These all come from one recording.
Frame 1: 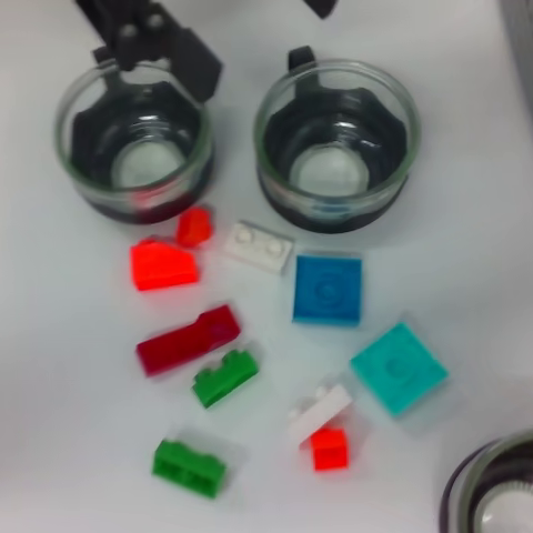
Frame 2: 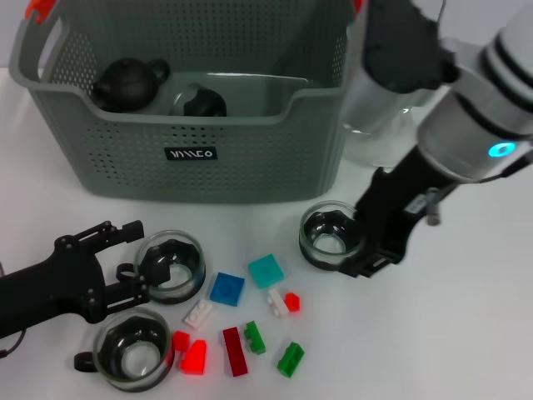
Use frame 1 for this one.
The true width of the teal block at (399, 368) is 1.3 inches.
